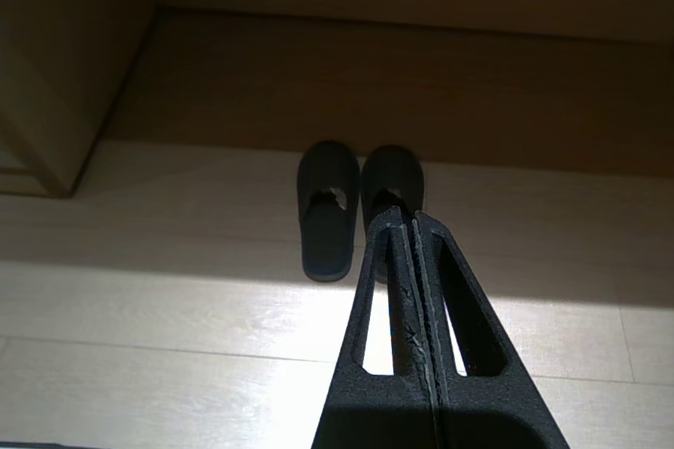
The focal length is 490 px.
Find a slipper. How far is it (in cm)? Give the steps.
Position in the image: (326, 180)
Edge pixels: (299, 211), (356, 211)
Size in the image = 356 - 299 = 57 px
True size ≈ 9.7 cm
Depth = focal length * true size / size in the image = 490 * 9.7 / 57 = 83.4 cm
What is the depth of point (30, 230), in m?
0.798
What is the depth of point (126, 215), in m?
0.817
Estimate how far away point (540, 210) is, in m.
0.844
